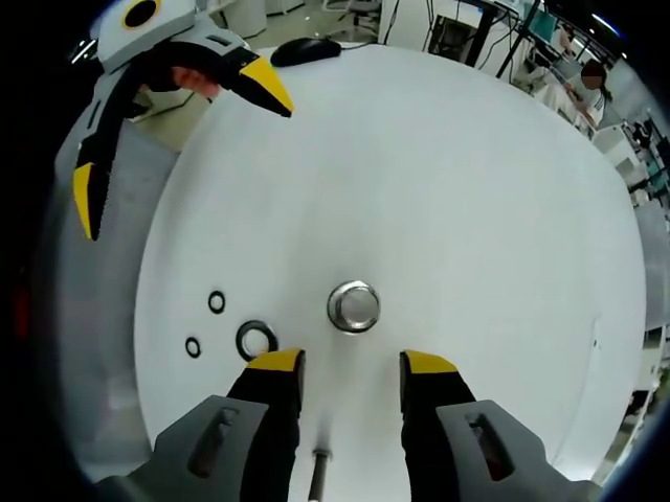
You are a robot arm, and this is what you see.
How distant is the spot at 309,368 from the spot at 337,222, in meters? 0.113 m
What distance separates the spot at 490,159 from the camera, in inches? I'd say 7.5 in.
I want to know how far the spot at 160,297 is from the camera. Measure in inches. Looks like 6.2 in.
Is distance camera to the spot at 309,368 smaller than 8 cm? No.
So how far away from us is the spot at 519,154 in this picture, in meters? It's roughly 0.195 m from the lens.
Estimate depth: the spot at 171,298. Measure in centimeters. Maybe 15.8 cm.
